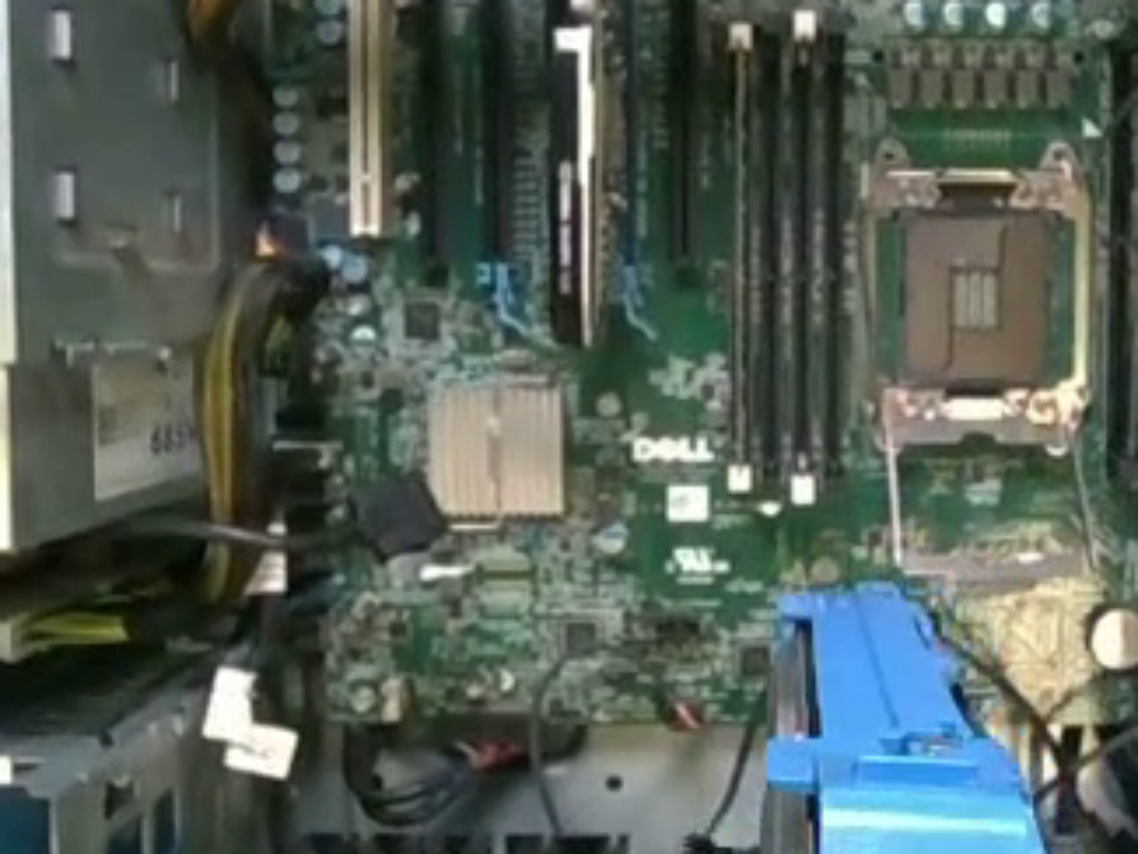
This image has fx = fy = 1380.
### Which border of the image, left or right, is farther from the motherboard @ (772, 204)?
left

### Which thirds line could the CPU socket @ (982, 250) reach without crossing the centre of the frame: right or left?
right

